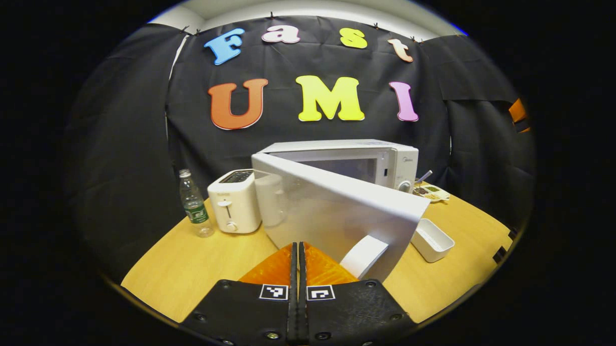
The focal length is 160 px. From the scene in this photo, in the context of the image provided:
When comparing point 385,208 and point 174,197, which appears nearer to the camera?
point 385,208

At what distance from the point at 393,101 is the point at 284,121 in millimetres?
621

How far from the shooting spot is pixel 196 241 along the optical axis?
12.91 inches

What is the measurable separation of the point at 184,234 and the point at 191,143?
1.694 feet

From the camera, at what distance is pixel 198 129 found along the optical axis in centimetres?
62.8

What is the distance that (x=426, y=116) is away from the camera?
2.377 ft

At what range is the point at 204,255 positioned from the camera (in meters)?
0.282

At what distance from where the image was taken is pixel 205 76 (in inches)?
22.45

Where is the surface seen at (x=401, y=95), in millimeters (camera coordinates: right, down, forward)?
(544, -511, 713)

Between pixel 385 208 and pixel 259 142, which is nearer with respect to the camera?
pixel 385 208

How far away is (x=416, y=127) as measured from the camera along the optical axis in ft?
2.463

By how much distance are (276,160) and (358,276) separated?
218 mm

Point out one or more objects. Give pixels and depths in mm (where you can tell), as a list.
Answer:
- microwave door (334,211): 146 mm
- white door handle (364,255): 101 mm
- plastic water bottle (195,203)
- white toaster (233,201): 363 mm

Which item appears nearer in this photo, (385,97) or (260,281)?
(260,281)

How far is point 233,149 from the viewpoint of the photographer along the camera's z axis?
69.8 centimetres

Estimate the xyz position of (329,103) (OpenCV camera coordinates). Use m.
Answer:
(0.109, -0.395, 0.732)

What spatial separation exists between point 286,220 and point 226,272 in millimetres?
205

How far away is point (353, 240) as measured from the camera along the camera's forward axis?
5.14 inches
